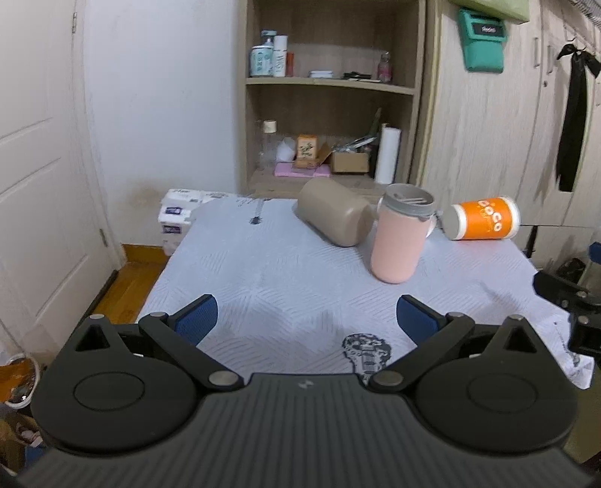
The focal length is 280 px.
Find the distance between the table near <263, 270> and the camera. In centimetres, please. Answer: 36 cm
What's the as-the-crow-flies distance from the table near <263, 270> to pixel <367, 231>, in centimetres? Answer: 16 cm
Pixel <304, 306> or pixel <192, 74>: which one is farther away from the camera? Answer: Pixel <192, 74>
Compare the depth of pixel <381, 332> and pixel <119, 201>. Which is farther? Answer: Pixel <119, 201>
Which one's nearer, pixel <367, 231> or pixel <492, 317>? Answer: Pixel <492, 317>
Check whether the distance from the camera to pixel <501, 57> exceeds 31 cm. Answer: Yes
